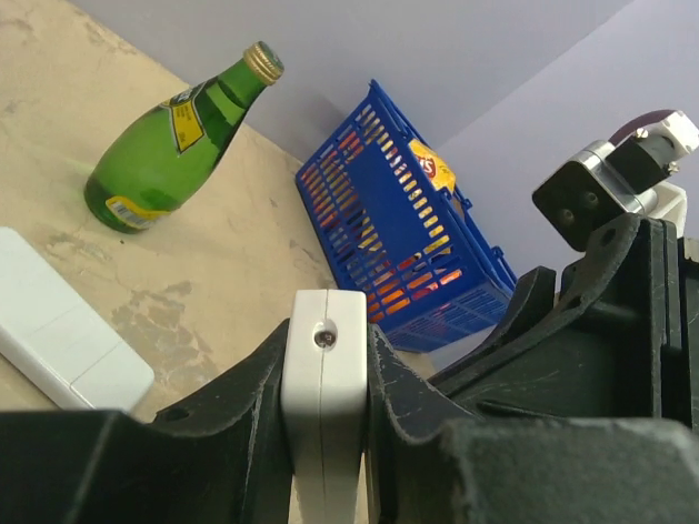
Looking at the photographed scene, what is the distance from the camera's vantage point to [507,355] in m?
0.14

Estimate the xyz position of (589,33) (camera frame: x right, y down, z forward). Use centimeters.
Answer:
(46.4, -44.1, 82.4)

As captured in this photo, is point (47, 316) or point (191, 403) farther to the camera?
point (47, 316)

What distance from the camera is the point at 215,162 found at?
1.112ft

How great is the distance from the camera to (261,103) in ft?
2.29

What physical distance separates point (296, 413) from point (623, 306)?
11.8 centimetres

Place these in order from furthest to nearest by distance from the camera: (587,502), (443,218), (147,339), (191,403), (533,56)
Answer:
(533,56), (443,218), (147,339), (191,403), (587,502)

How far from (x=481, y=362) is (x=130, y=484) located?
0.394 ft

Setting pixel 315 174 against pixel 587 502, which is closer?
pixel 587 502

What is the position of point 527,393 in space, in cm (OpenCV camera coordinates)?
(5.8, 4.3, 13.8)

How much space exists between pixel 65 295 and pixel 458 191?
2.333 feet

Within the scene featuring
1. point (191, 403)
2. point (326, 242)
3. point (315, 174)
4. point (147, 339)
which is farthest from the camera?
point (315, 174)

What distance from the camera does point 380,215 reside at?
620 mm

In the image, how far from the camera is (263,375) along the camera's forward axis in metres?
0.10

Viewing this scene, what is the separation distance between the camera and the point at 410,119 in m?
0.85

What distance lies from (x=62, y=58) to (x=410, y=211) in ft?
1.38

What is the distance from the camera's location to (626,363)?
139mm

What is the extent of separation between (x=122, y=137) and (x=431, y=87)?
0.62 metres

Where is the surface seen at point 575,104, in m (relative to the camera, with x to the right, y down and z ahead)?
(0.427, -0.297, 0.808)

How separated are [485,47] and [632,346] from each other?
763 millimetres

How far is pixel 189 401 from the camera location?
84 millimetres

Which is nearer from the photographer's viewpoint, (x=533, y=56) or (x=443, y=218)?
(x=443, y=218)

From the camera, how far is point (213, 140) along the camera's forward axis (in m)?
0.32
